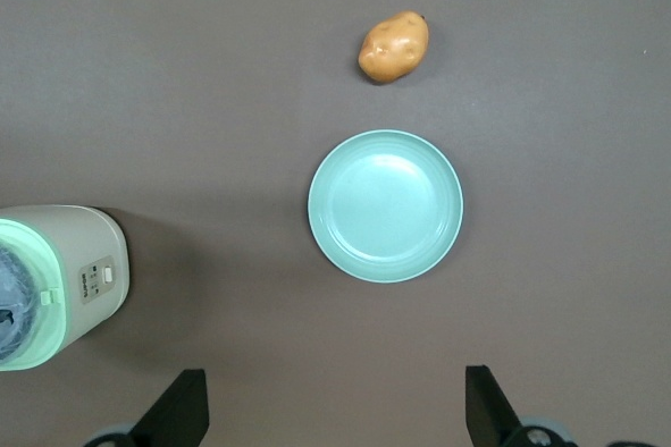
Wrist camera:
Checking: how far is the cooker near 57,279 from my camera right now? Give it in inches. Tell me briefly.
Answer:
The camera is separated from the cooker near 57,279 by 17.3in.
Camera view: the cooker near 57,279 left or right of the gripper? Tell me briefly.
Answer:
To grasp the cooker near 57,279, the jaws have to slide left.
